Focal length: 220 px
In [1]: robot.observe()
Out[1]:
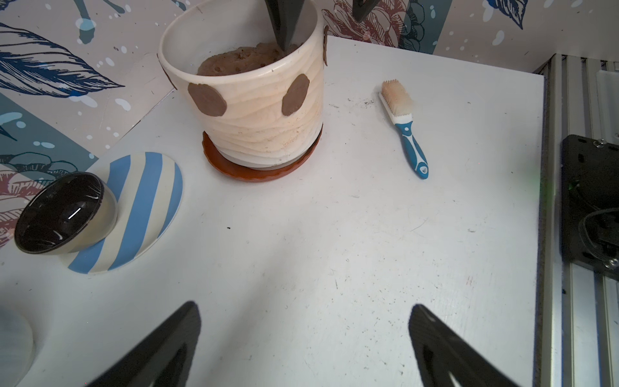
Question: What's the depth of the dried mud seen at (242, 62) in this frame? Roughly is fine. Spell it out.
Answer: three hundred five millimetres

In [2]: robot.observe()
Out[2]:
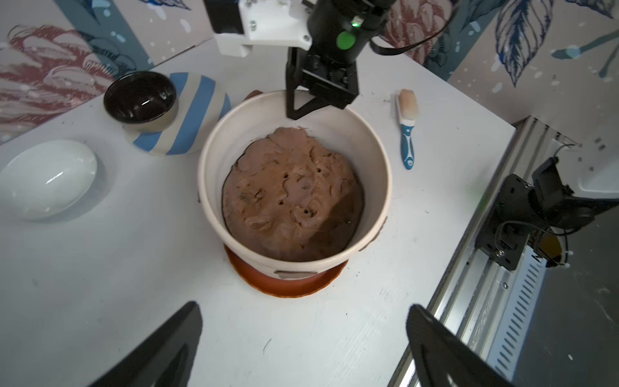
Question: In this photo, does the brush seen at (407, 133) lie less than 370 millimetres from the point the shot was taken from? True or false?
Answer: false

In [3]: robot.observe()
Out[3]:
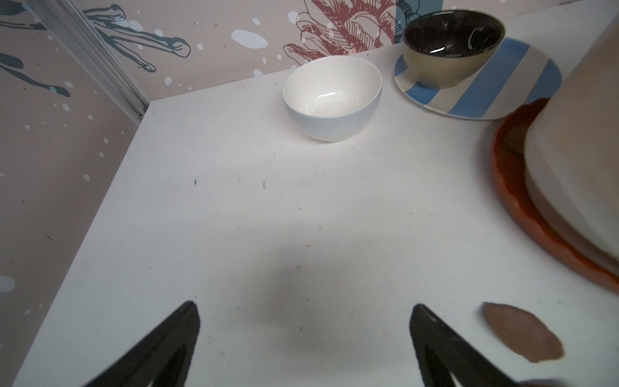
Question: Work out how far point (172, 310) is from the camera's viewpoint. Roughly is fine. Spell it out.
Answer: two hundred eleven millimetres

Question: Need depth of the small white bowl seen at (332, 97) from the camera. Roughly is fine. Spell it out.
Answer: three hundred seven millimetres

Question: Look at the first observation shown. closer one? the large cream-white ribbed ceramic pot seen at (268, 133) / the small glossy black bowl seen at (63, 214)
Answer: the large cream-white ribbed ceramic pot

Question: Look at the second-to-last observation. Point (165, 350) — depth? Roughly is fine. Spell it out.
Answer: seventy-one millimetres

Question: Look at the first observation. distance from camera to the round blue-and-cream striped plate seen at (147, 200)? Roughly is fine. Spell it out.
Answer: three hundred sixty millimetres

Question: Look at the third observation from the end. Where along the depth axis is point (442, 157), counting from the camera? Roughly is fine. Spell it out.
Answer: three hundred forty-nine millimetres

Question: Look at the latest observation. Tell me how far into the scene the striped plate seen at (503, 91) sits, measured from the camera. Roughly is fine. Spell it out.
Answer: two hundred eighty-seven millimetres

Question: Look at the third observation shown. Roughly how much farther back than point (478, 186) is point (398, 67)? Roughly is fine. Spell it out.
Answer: one hundred eighteen millimetres

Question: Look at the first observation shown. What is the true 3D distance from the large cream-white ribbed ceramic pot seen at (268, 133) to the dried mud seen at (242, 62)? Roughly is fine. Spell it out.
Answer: one hundred twenty-two millimetres

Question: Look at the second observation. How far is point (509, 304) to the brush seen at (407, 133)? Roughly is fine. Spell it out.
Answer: three hundred thirty-eight millimetres

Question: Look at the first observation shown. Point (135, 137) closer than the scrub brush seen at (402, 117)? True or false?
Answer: false

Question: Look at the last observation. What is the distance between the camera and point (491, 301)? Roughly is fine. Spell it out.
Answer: one hundred seventy-three millimetres

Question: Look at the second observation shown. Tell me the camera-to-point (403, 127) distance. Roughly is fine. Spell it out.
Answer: four hundred eighty-six millimetres

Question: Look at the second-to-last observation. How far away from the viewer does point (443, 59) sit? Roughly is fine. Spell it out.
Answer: six hundred twenty-three millimetres

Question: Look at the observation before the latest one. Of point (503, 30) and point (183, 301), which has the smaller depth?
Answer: point (183, 301)

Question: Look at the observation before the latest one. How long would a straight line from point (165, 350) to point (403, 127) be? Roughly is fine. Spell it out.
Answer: five hundred twenty-four millimetres

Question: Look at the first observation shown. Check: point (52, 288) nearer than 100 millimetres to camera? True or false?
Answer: false

